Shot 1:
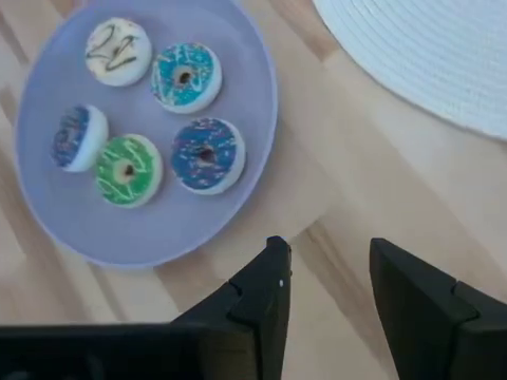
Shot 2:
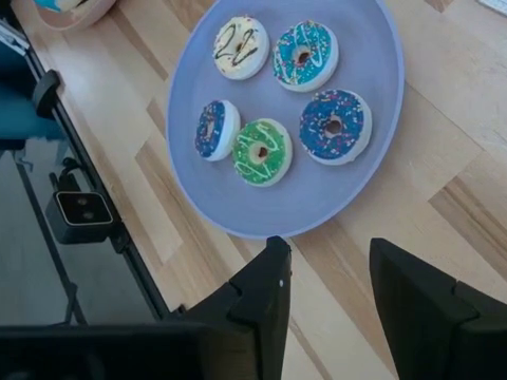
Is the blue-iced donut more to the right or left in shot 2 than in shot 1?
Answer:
right
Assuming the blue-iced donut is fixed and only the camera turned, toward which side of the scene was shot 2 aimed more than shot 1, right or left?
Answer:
left
